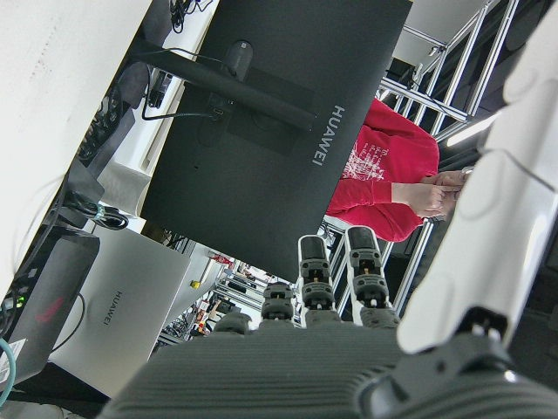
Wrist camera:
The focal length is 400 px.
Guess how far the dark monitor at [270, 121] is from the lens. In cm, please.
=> 68.9 centimetres
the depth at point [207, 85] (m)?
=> 0.623 metres
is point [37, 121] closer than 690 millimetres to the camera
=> Yes
